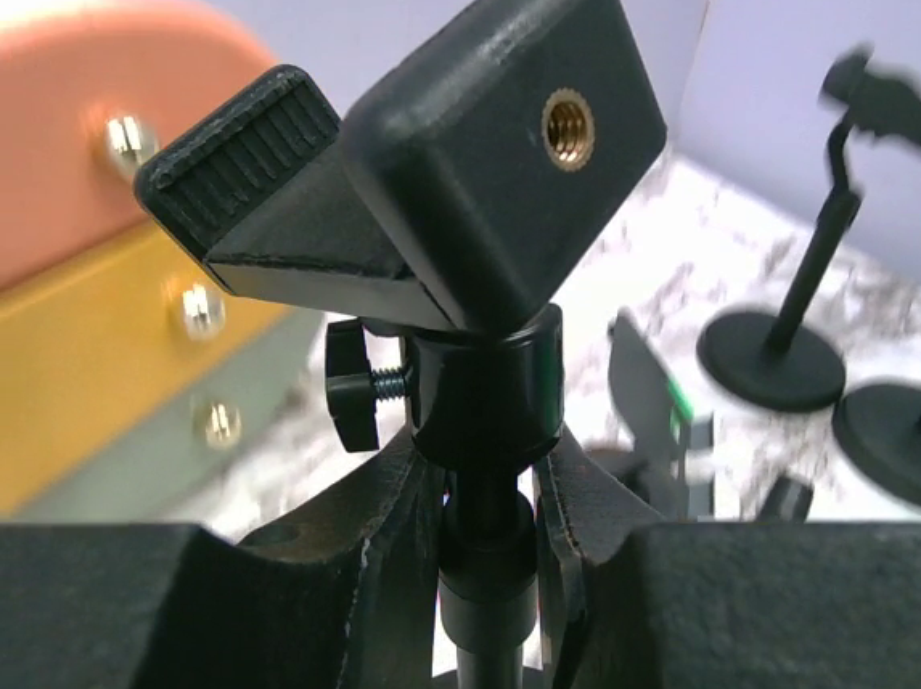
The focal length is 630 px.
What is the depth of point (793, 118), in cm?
67.8
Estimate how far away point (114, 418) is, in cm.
26.6
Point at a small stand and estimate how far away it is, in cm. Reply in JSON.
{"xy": [762, 357], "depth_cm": 47.7}
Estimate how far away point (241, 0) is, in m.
0.412
